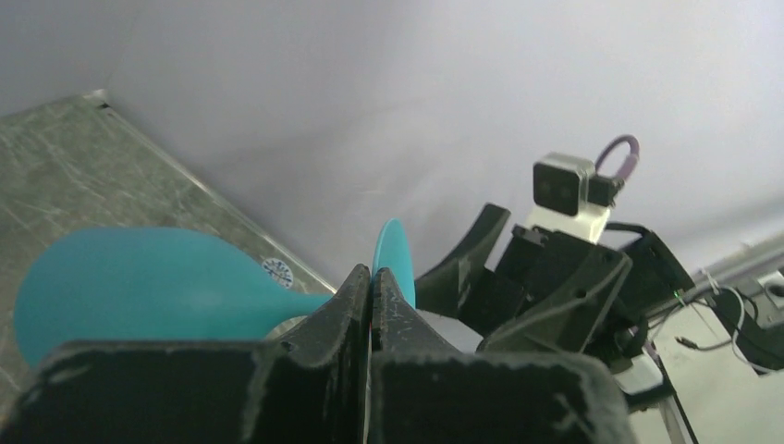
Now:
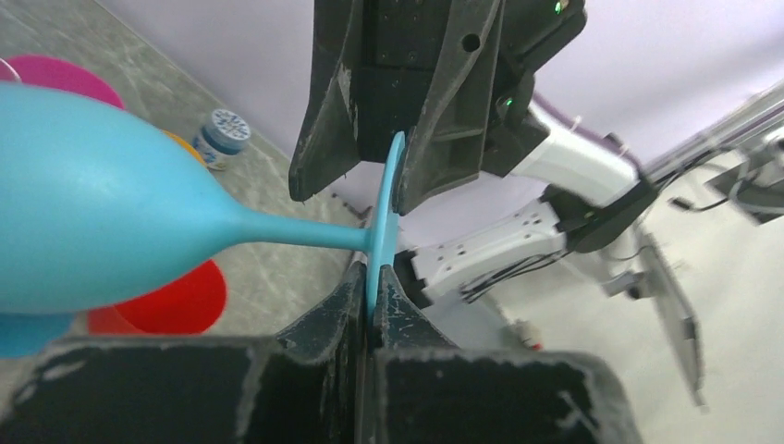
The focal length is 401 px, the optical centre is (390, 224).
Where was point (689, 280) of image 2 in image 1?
[687, 368]
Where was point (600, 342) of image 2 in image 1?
hidden
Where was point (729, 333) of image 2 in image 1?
[725, 415]
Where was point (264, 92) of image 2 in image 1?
[299, 216]
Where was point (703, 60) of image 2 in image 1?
[704, 214]
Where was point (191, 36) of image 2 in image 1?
[233, 167]
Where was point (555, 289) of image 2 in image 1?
hidden
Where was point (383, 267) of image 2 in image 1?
on the gripper
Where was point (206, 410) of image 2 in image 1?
on the gripper
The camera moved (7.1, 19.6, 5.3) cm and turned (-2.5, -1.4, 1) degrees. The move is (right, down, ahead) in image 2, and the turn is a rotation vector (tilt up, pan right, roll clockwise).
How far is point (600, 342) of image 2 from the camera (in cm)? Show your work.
In image 1: hidden, so can't triangulate
Depth by eye ≈ 114.4 cm
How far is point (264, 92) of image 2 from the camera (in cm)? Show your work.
In image 1: (299, 216)
Lens distortion: small
With the camera's turn undone = (299, 216) rotated by (2.5, 1.4, -1) degrees = (309, 200)
Parallax in y = 200 − 92 = 108 px
Pixels from centre = 200 − 224 = -24 px
Depth = (focal length × move down − pixels from centre × move ahead) / parallax = (401 × 19.6 − (-24) × 5.3) / 108 = (7859.6 − (-127.2)) / 108 = 7986.8 / 108 = 74.0 cm
